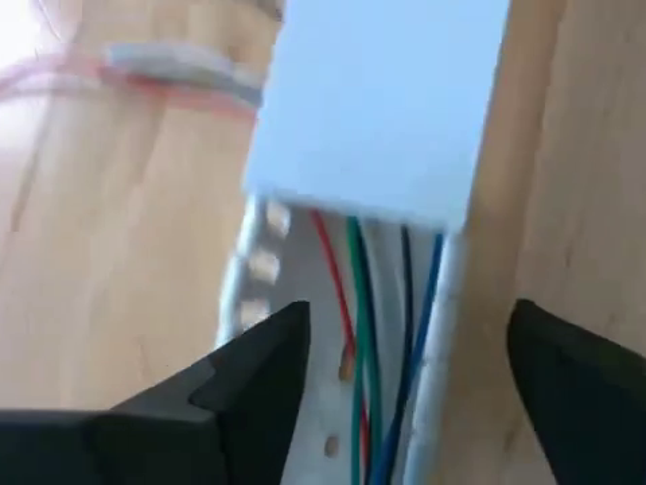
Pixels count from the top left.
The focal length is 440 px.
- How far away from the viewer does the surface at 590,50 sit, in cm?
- Approx. 13.5 cm
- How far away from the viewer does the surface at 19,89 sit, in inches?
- Approx. 7.0 in
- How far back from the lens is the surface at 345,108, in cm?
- Approx. 9.6 cm
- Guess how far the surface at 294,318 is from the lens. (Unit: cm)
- Approx. 9.5 cm
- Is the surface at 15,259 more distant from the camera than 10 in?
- No
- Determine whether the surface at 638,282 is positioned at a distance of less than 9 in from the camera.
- Yes
